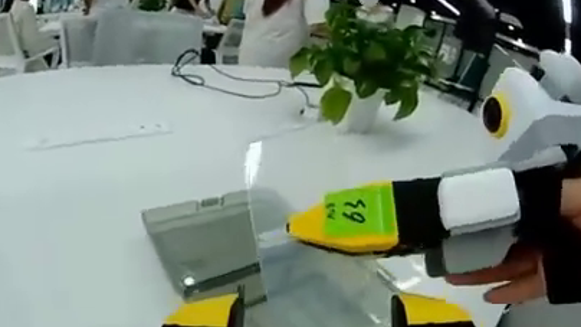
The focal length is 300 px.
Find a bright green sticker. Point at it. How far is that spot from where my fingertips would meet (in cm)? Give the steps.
Where the fingertips would meet: pixel (323, 306), depth ≈ 11.6 cm
Bright green sticker: pixel (360, 212), depth ≈ 11.7 cm
Ahead = object depth - fingertip depth = 11.7 - 11.6 = 0.1 cm
Right of the fingertips ≈ 1.4 cm
Down from the fingertips ≈ -4.0 cm
Straight-line distance = √(ahead² + right² + down²) = √(0.1² + 1.4² + (-4.0)²) = 4.2 cm
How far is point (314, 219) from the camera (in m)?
0.12
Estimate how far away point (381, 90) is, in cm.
72.0
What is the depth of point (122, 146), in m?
0.42
